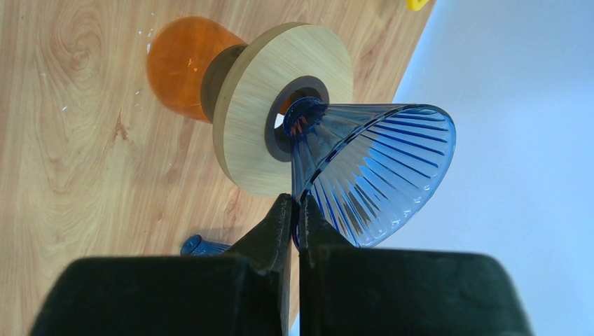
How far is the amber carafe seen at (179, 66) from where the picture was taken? approx. 26.8 centimeters
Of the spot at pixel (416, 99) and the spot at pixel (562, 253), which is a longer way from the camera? the spot at pixel (416, 99)
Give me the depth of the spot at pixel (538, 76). approx. 49.3 centimeters
